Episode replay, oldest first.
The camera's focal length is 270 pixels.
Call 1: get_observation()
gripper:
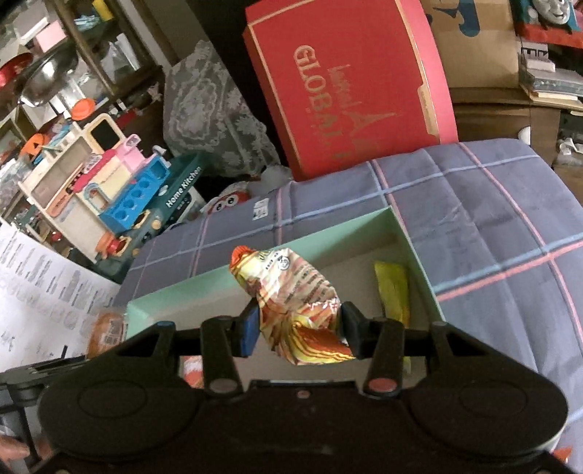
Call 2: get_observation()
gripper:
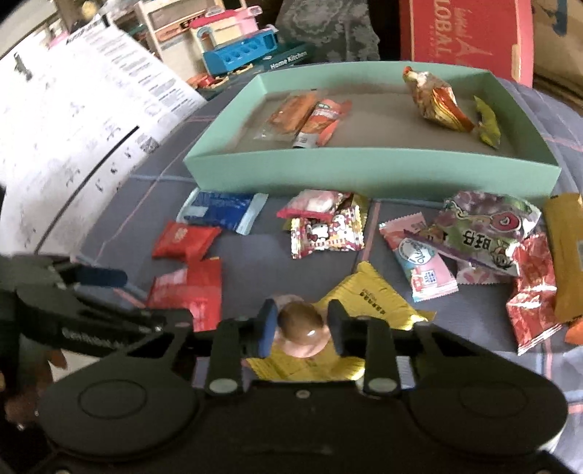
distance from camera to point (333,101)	0.35 metres.
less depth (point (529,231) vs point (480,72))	Point (529,231).
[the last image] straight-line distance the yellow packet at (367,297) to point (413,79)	0.27 metres.
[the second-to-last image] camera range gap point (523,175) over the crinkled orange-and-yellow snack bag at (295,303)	0.15 metres.
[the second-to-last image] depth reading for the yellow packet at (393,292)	0.23 metres.
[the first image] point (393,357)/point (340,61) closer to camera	Point (393,357).
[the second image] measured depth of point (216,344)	0.07 metres.
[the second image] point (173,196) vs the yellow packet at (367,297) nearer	The yellow packet at (367,297).
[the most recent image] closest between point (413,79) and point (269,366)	Point (269,366).
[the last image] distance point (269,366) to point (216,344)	0.10 metres.
